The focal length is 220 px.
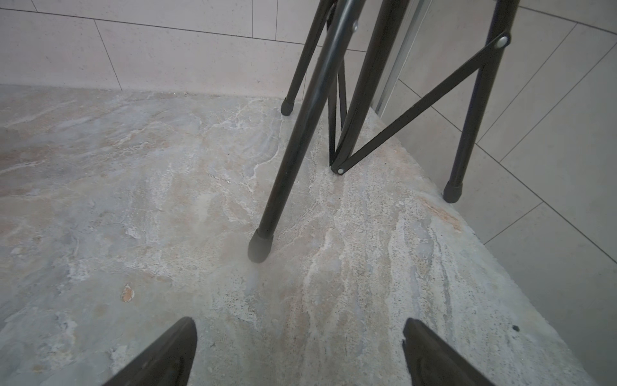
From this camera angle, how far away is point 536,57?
235mm

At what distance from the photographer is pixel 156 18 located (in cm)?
31.9

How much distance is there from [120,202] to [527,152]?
432 millimetres

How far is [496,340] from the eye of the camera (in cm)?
17.4

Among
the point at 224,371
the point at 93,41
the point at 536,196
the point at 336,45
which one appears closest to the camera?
the point at 336,45

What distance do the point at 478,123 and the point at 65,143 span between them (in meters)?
0.437

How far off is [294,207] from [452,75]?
0.176m

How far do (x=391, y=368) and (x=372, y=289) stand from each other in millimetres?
52

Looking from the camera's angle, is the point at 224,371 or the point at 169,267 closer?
the point at 224,371

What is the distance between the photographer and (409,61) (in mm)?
403

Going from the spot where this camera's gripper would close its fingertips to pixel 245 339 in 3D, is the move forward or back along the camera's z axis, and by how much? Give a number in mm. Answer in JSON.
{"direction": "forward", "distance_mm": 54}

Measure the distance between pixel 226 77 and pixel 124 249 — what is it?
318 millimetres

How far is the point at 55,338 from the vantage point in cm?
13.5

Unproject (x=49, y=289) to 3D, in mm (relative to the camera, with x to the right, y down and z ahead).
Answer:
(-176, 55, 152)

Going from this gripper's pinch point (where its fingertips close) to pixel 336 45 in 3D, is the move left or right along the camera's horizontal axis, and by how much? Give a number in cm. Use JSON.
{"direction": "right", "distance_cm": 1.9}

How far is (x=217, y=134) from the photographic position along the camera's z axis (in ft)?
0.959

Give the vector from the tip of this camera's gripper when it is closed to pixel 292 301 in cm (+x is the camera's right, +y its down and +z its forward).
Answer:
(-0.6, 2.0, 7.4)

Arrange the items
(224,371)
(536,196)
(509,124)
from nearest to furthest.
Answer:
(224,371) < (536,196) < (509,124)

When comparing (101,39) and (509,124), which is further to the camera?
(101,39)

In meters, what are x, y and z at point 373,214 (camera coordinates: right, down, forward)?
(0.082, 0.010, 0.240)

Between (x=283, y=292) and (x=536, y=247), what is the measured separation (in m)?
0.279

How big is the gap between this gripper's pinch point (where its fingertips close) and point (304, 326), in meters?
0.072

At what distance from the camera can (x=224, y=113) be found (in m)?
0.331

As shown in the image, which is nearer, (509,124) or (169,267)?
(169,267)

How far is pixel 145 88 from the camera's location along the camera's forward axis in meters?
0.359

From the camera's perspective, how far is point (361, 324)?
16.6 cm

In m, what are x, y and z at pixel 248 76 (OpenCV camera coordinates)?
(-0.091, -0.214, 0.389)
